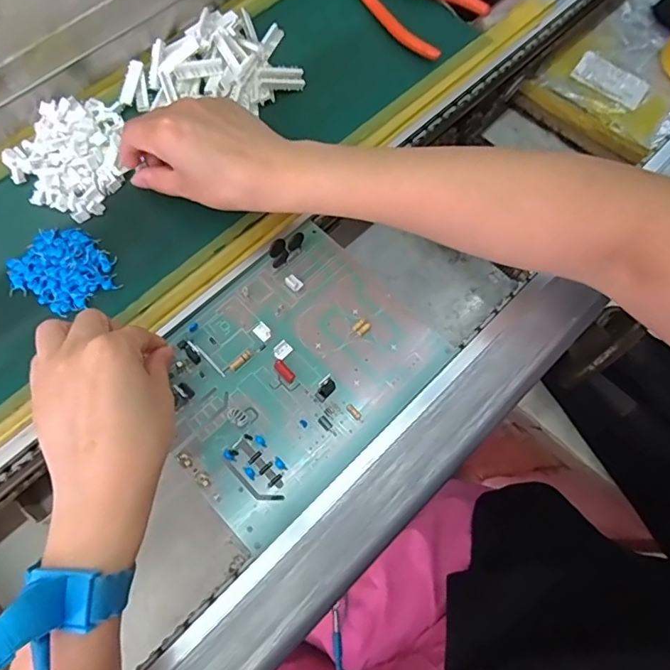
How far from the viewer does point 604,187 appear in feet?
0.958

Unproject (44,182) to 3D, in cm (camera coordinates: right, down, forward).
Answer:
(-21.3, -11.1, 36.7)

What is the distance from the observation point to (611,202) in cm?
29.0

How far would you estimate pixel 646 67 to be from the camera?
1.855 feet

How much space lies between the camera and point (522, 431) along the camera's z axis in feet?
2.065

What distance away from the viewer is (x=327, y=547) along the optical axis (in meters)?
0.307

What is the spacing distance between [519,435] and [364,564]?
39.0 centimetres

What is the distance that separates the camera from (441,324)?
1.593 feet

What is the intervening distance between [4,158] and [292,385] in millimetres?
276

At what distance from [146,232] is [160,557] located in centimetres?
24.6

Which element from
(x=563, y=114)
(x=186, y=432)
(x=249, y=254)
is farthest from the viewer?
(x=563, y=114)

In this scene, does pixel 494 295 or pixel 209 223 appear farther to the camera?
pixel 494 295

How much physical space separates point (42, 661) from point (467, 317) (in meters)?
0.400

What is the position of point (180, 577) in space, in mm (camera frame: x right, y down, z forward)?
(-118, 185, 395)

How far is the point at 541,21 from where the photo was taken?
46.1 cm

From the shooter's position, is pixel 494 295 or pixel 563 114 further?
pixel 563 114

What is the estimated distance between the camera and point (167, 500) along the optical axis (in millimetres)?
406

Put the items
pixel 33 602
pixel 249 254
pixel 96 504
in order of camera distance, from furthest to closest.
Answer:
1. pixel 249 254
2. pixel 96 504
3. pixel 33 602

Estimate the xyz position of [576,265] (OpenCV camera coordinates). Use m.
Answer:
(0.143, -0.042, 0.320)

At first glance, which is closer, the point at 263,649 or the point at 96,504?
the point at 96,504

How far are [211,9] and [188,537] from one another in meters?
0.438

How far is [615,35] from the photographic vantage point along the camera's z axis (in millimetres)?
574

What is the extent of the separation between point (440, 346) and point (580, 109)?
34.9cm
